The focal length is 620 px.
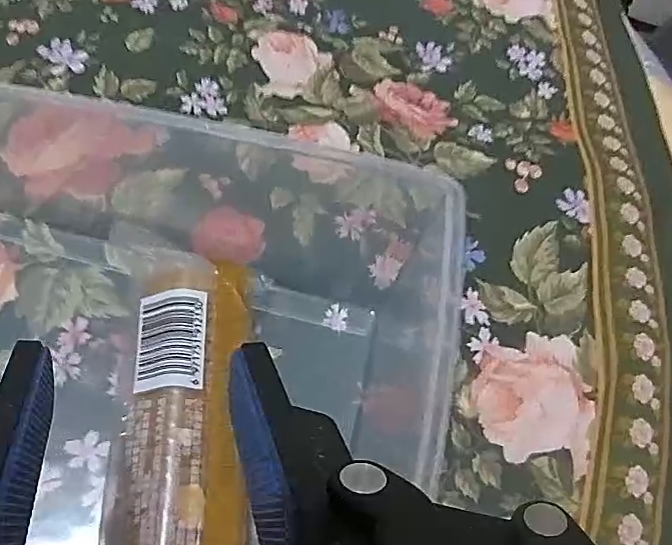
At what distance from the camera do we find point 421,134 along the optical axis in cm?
29.3

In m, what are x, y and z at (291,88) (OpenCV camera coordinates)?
(-0.020, -0.091, 0.302)

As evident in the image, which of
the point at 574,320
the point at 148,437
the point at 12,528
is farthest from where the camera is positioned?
the point at 574,320

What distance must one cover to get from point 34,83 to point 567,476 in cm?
27.7

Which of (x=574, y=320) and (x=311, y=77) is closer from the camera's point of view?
(x=574, y=320)

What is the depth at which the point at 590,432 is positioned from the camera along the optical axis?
0.708 ft

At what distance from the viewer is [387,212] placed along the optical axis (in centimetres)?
18.3

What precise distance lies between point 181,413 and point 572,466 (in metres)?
0.14

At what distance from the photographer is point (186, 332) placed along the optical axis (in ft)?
0.56

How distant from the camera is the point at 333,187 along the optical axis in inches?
7.06

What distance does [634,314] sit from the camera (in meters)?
0.25

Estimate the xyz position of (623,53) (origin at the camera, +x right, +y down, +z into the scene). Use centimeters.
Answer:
(19.6, -12.9, 35.3)

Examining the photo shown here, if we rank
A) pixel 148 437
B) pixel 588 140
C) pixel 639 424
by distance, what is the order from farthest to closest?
pixel 588 140
pixel 639 424
pixel 148 437

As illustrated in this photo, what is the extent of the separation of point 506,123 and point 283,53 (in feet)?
0.40

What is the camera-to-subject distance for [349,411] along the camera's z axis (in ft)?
0.69

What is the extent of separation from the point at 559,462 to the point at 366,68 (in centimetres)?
22.3

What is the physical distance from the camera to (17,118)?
171 mm

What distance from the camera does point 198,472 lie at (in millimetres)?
154

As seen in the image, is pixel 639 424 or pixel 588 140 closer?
pixel 639 424

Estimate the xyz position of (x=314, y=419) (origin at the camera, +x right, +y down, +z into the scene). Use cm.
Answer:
(-0.3, 2.3, 9.7)

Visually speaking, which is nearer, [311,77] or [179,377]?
[179,377]

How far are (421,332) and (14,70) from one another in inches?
8.76

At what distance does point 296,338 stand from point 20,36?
20.5 cm
